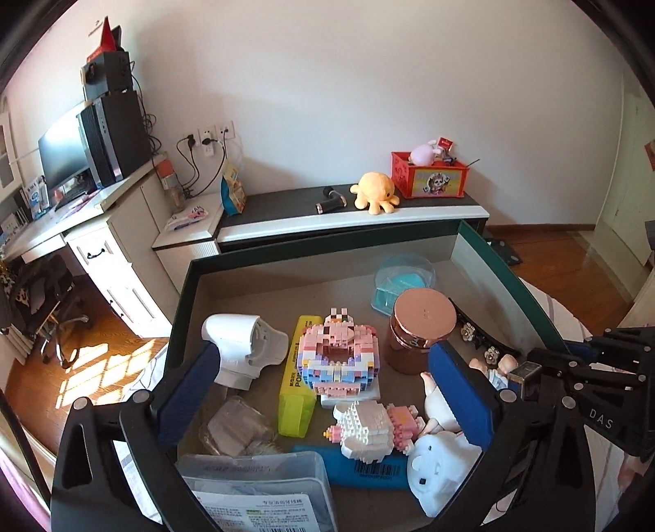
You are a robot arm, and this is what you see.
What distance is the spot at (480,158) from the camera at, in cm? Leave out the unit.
114.3
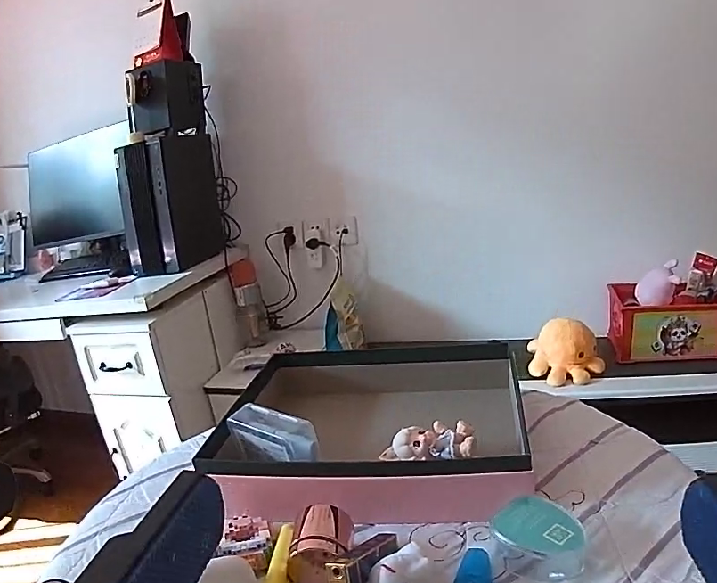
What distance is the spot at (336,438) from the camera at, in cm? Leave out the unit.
55.0
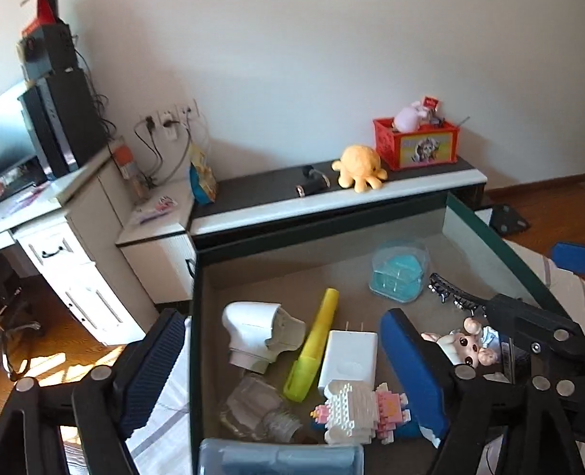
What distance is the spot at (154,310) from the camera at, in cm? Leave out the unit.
116.1
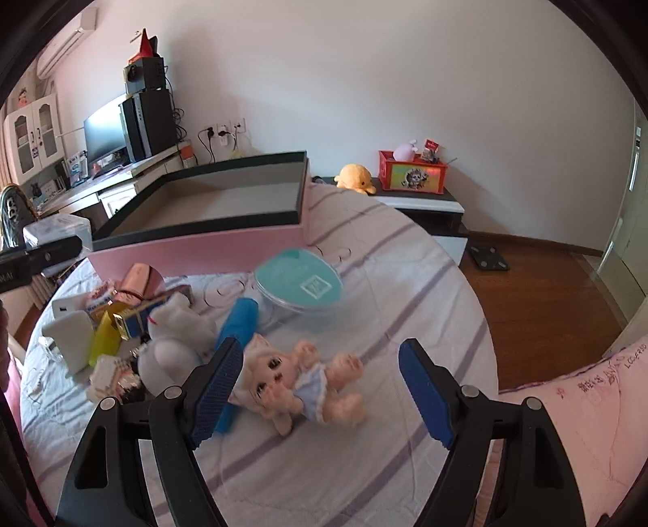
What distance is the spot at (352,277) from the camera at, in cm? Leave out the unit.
21.8
